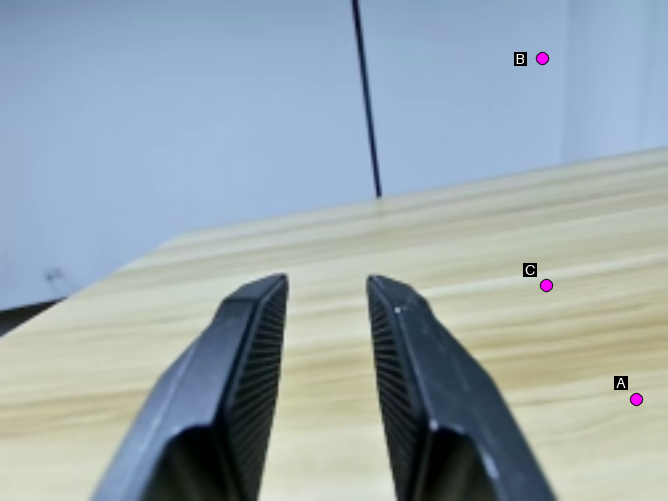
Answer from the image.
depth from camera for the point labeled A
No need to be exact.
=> The camera is separated from the point labeled A by 6 inches.
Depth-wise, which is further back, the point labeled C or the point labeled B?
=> Ranking the point labeled C and the point labeled B by depth, the farther comes out as the point labeled B.
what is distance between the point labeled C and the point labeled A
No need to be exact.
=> The segment joining the point labeled C and the point labeled A has a length of 5 inches.
